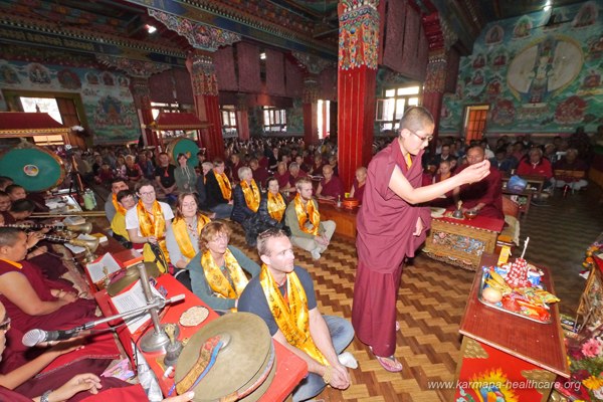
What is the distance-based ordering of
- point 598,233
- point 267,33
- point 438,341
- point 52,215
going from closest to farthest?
1. point 438,341
2. point 52,215
3. point 598,233
4. point 267,33

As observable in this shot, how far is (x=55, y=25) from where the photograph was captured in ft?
25.9

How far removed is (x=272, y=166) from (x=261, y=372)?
29.2ft

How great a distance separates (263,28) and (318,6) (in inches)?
73.5

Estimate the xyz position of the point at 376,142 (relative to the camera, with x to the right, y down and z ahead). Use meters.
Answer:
(3.98, -3.13, 13.38)

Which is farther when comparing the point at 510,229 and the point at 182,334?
the point at 510,229

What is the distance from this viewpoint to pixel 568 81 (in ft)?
33.8

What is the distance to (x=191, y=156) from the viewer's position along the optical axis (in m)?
7.12

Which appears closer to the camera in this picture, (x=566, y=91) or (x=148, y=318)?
(x=148, y=318)

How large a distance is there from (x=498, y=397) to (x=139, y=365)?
2.38m

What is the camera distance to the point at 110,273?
2539mm

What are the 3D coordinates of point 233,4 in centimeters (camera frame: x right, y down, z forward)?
(-187, -542, 694)

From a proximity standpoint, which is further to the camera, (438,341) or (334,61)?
(334,61)

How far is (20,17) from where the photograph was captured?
734cm

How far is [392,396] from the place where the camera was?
2.18m

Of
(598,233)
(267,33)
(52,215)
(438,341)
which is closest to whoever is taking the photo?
(438,341)

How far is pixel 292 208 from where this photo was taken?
4.29 m

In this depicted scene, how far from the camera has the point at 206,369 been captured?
3.38 ft

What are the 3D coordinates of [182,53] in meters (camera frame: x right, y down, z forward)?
(-5.14, -6.36, 10.87)

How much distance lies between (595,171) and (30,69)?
22058mm

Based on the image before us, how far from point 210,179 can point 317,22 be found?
23.9ft

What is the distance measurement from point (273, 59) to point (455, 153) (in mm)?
7708

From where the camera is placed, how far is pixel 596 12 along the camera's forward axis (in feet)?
31.4
